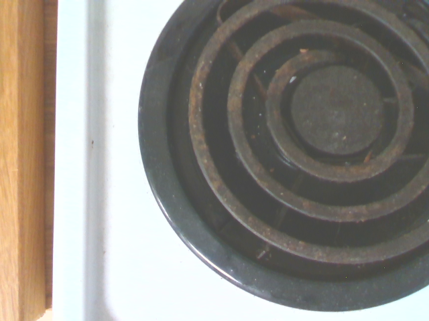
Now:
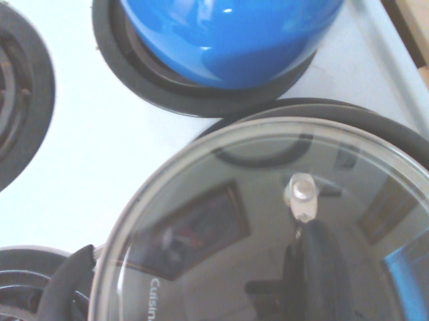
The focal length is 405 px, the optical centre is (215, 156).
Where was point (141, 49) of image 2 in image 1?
out of view
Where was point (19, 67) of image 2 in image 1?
out of view
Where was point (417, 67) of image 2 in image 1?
out of view
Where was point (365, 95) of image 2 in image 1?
out of view
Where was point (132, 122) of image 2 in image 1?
out of view
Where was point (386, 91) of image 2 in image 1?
out of view
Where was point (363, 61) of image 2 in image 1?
out of view
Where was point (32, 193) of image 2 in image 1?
out of view
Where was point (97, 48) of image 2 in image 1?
out of view
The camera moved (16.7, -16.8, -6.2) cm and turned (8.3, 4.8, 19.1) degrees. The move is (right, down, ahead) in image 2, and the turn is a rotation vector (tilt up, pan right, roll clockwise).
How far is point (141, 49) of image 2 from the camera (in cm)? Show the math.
Same point in image 1: out of view, so can't triangulate
Depth ≈ 36.1 cm
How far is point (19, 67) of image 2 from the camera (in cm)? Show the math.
Same point in image 1: out of view, so can't triangulate
Depth ≈ 35.5 cm
